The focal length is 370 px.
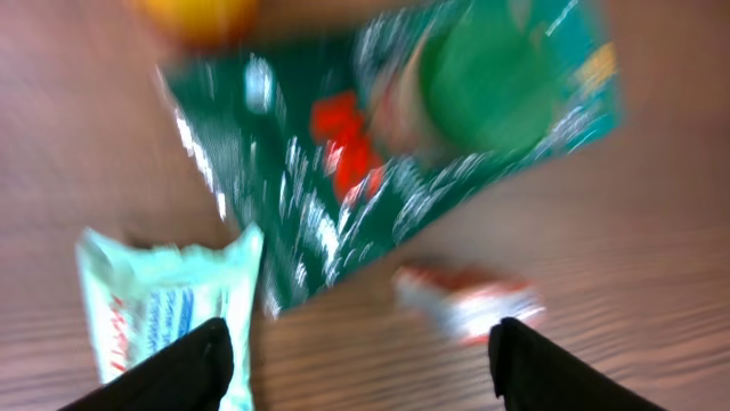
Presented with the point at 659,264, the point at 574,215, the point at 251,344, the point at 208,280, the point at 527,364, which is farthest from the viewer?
the point at 659,264

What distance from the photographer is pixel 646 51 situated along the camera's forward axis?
0.294 m

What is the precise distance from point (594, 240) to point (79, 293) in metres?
0.335

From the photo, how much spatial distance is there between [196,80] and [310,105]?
0.176 ft

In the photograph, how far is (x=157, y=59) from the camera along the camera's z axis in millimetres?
176

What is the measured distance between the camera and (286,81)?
0.183 metres

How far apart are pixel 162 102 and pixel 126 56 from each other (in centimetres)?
2.5

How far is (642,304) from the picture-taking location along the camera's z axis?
316mm

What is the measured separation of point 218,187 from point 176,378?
12.4 cm

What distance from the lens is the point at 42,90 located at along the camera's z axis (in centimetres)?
16.1

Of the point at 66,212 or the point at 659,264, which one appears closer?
the point at 66,212

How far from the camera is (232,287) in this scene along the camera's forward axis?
0.560 feet

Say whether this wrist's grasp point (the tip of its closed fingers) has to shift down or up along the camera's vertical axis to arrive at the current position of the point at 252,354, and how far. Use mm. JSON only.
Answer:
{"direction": "down", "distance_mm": 47}

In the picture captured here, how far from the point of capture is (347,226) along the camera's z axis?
0.202m

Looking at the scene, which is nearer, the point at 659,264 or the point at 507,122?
the point at 507,122

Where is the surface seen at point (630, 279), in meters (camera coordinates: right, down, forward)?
(0.221, 0.061, 0.308)

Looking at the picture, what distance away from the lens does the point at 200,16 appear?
0.170 meters

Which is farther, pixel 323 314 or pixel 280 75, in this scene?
pixel 323 314

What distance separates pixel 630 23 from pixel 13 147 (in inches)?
15.65

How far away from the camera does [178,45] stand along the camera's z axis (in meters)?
0.178

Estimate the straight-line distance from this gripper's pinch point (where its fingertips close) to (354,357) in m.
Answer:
0.141

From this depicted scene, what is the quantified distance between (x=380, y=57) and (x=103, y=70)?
134 mm

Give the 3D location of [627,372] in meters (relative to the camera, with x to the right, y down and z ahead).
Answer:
(0.226, 0.144, 0.317)

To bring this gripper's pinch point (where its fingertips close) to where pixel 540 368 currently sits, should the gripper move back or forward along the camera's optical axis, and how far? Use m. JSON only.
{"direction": "back", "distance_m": 0.021}

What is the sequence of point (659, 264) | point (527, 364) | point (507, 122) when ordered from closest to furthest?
point (527, 364), point (507, 122), point (659, 264)

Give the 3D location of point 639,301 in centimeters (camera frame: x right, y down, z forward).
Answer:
(23.4, 8.2, 31.5)

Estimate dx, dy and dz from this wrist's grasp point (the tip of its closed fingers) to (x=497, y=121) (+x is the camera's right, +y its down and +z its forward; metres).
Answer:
(0.050, -0.066, 0.043)
